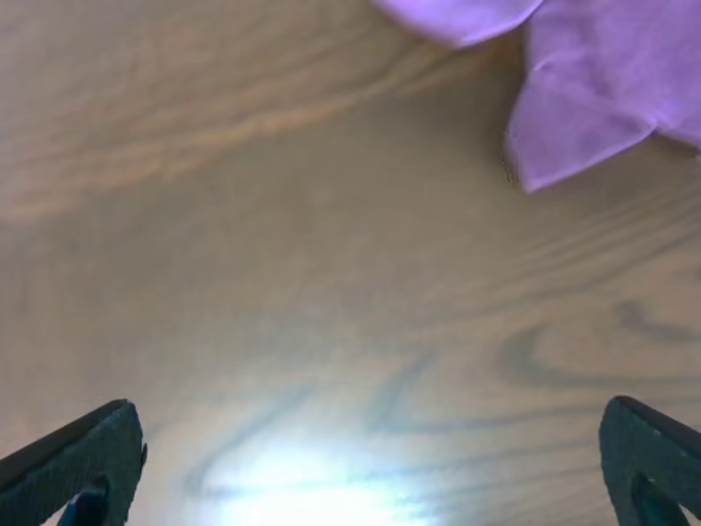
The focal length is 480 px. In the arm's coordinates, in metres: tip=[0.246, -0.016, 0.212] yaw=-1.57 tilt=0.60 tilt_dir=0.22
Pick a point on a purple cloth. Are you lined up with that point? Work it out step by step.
Purple cloth: pixel (687, 67)
Spot straight below the gripper: (414, 364)
Offset right in the image ≈ 0.166 m
Offset up in the image ≈ 0.177 m
Image right, in the arm's axes = (cos(yaw), sin(yaw)) = (cos(-1.57), sin(-1.57)) = (0.001, -1.000)
Image up, in the arm's axes = (-sin(yaw), cos(yaw)) = (1.000, 0.001)
Move = offset right × image right + offset up × image up = 0.166 × (0.001, -1.000) + 0.177 × (1.000, 0.001) = (0.177, -0.166) m
Target = tip + move = (0.246, -0.016) + (0.177, -0.166) = (0.423, -0.182) m
Length of the move = √(0.177² + (-0.166)²) = 0.243 m
Lined up (within 0.02 m)? 0.243 ≥ 0.02, so no
